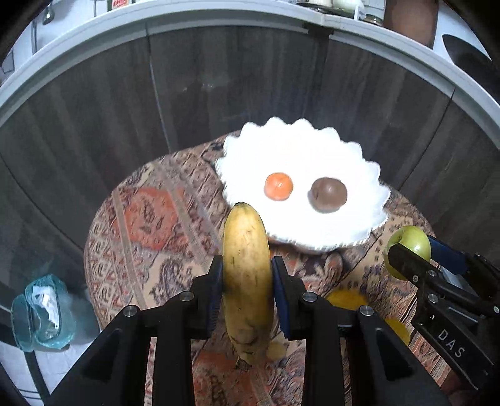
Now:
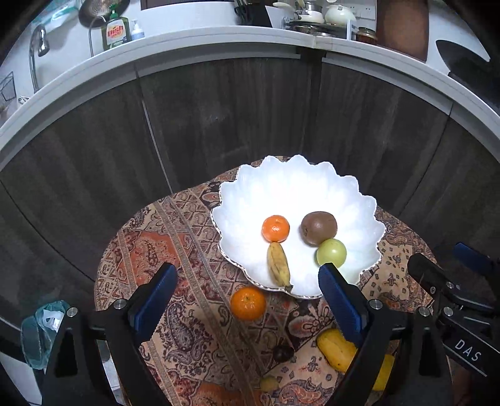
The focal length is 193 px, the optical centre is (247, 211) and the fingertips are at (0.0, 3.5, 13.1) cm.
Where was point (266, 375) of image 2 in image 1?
[272, 341]
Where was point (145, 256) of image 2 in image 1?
[141, 212]
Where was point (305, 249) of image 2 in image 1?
[310, 209]
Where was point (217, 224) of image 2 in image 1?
[223, 173]
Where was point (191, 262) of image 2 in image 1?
[191, 217]
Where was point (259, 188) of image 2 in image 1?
[264, 146]
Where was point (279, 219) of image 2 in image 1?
[282, 176]
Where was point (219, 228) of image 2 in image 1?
[224, 177]
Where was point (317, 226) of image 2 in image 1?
[328, 191]
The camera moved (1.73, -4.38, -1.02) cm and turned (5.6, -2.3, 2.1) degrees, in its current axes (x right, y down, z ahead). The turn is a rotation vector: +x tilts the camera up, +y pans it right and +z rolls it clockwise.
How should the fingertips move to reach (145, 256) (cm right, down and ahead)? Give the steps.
In image 1: (141, 212)
Lens distortion: too large to triangulate
Depth ~ 30.7 cm
Right of the camera ~ -18.5 cm
Down from the camera ~ 8.0 cm
From the fingertips = (right, down, depth) - fingertips = (-18.5, 8.0, 30.7) - (0.0, 3.5, 13.1) = (-18.5, 4.5, 17.6) cm
Would closing now pinch that exact spot? no
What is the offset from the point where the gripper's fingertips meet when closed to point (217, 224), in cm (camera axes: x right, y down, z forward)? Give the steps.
In image 1: (223, 173)
Lens distortion: small
With the camera's turn undone = (223, 173) rotated by (-5.6, 2.3, -2.1) degrees = (230, 193)
Shift in y = 193 - 224 = -31 px
Pixels from centre = 193 - 211 = -18 px
Depth = (focal length * move down - pixels from centre * move ahead) / shift = (193 * (-4.38) - (-18) * (-1.02)) / (-31) = (-845.34 - 18.36) / (-31) = -863.7 / (-31) = 27.9 cm
Right of the camera = (x - centre x) * depth / focal length = (217 - 247) * 27.9 / 193 = -4.3 cm
Down from the camera = (y - centre y) * depth / focal length = (224 - 211) * 27.9 / 193 = 1.9 cm
From the fingertips = (right, down, depth) - fingertips = (-4.3, 1.9, 27.9) - (0.0, 3.5, 13.1) = (-4.3, -1.6, 14.8) cm
Would closing now pinch that exact spot? no
